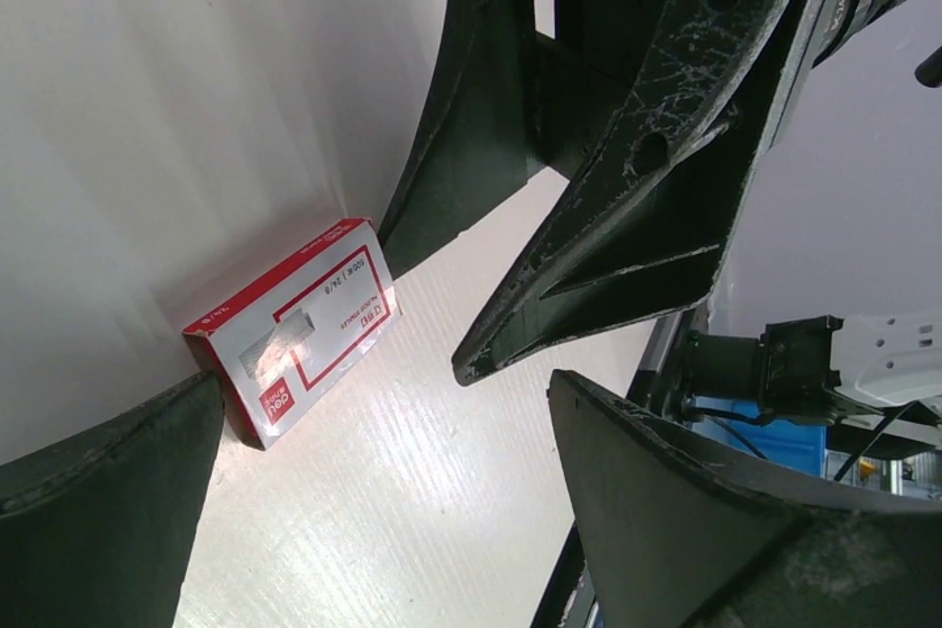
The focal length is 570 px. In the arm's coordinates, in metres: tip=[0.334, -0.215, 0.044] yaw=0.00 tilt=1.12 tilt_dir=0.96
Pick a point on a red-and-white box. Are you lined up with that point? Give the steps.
Red-and-white box: at (292, 330)
Going straight down, the gripper lands at: (316, 374)
Gap right in the image ~ -0.009 m
Gap up in the image ~ 0.014 m
Image right, in the arm's axes = (cos(yaw), sin(yaw)) = (cos(0.00), sin(0.00)) = (1.000, 0.000)
Image up, in the arm's axes = (-sin(yaw), cos(yaw)) = (0.000, 1.000)
Move = gap right * image right + gap up * image up = -0.009 * (1.000, 0.000) + 0.014 * (0.000, 1.000) = (-0.009, 0.014) m
New position = tip + move = (0.334, -0.215) + (-0.009, 0.014) = (0.325, -0.201) m
Distance to move = sqrt((-0.009)**2 + 0.014**2) = 0.017 m
Lined up (within 0.02 m)? 0.017 < 0.02, so yes
